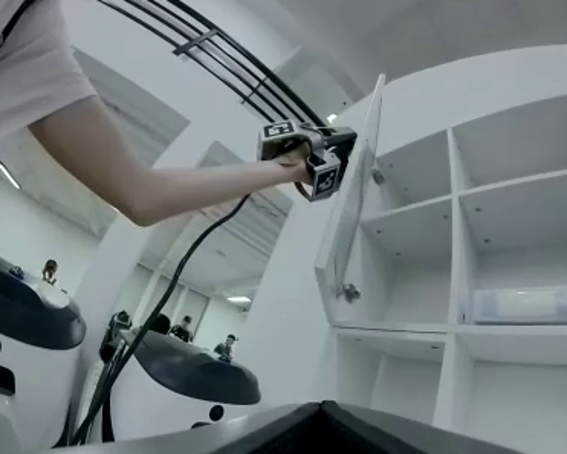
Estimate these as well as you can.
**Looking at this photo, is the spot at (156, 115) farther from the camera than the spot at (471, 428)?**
yes

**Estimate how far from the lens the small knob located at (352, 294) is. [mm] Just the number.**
543

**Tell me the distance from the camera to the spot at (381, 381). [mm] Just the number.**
505

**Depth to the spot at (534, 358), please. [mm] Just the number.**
236

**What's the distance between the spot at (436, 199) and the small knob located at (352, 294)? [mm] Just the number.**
312

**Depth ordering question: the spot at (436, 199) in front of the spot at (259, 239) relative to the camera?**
yes

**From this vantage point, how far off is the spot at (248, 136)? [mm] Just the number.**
1828

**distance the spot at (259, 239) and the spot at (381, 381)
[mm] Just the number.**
2603

